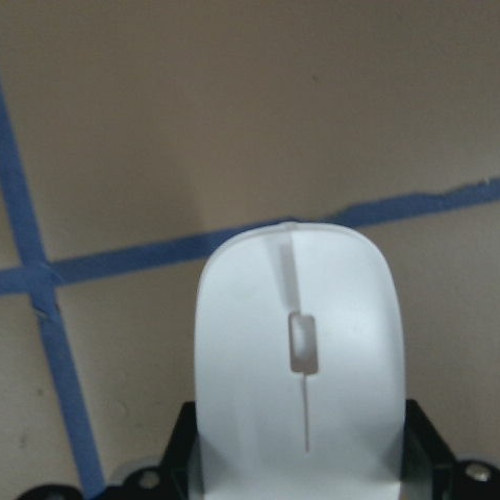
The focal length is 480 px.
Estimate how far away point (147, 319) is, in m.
0.20
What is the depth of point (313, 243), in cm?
13.0
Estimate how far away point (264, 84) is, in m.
0.19
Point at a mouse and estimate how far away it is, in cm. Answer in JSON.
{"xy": [300, 393], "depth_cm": 12.8}
